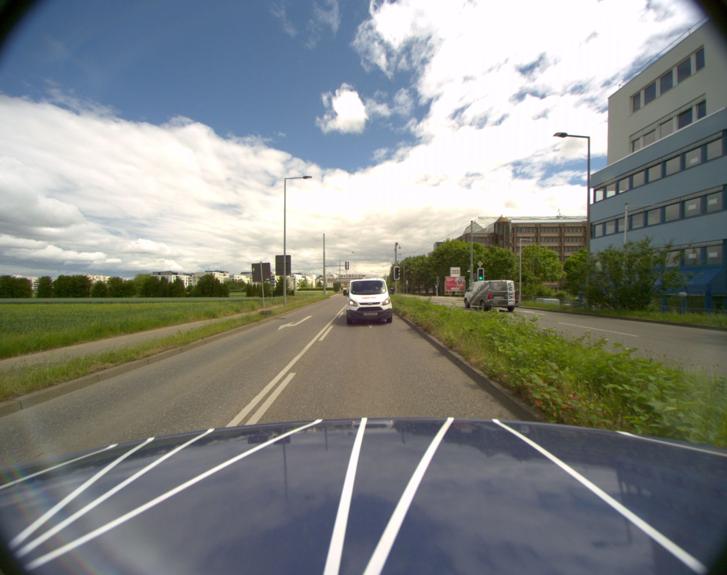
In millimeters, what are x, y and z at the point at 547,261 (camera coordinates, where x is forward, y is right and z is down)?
(50808, 36375, -5774)

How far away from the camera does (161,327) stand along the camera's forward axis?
15608mm

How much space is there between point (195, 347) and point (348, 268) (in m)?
37.5

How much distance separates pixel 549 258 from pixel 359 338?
5781 centimetres

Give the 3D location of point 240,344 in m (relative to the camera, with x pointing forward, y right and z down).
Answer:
(8.10, -3.95, 1.70)

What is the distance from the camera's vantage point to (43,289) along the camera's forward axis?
2265 inches

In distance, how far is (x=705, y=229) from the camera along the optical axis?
17998 millimetres

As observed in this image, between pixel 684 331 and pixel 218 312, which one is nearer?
pixel 684 331

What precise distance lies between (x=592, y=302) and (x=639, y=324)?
356 centimetres

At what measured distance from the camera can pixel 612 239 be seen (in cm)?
2475

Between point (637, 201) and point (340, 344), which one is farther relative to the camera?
point (637, 201)

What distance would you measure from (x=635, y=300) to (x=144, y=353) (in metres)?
19.8

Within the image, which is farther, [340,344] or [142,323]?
[142,323]

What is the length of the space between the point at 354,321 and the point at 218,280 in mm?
57060

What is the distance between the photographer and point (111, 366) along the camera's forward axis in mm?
5244

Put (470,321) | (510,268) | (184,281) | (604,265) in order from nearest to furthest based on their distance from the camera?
1. (470,321)
2. (604,265)
3. (510,268)
4. (184,281)

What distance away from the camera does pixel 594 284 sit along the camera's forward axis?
1392cm

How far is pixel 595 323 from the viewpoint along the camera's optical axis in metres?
11.1

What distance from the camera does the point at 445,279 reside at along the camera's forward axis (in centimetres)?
6907

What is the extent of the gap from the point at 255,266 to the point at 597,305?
18.7m

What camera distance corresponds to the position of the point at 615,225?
968 inches

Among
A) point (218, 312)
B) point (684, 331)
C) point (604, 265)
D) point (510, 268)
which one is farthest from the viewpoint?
point (510, 268)

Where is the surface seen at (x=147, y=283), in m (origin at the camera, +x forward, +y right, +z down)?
(56.97, -48.59, -1.46)
